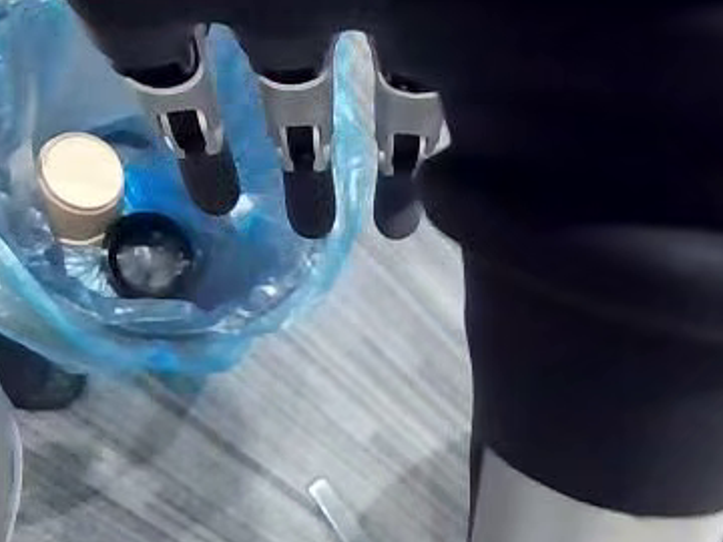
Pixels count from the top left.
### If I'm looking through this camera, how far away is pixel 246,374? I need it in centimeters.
62.7 centimeters.

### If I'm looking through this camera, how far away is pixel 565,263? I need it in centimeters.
5.9 centimeters.

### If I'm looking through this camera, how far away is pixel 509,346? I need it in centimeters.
7.0 centimeters.

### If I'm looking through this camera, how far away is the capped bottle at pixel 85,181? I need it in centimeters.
48.5 centimeters.

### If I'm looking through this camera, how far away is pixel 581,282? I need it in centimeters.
5.9 centimeters.

